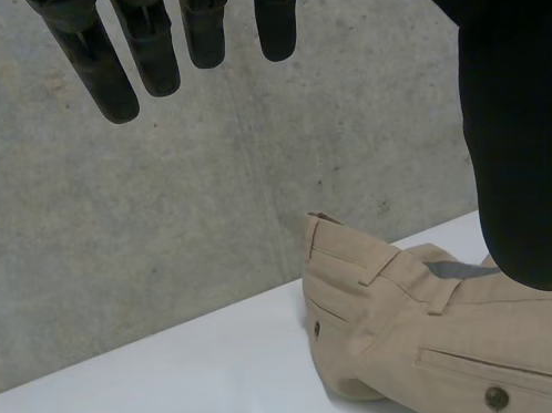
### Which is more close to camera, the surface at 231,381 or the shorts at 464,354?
The shorts at 464,354

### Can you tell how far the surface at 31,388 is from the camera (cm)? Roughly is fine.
65 cm

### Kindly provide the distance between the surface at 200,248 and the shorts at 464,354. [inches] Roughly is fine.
18 in

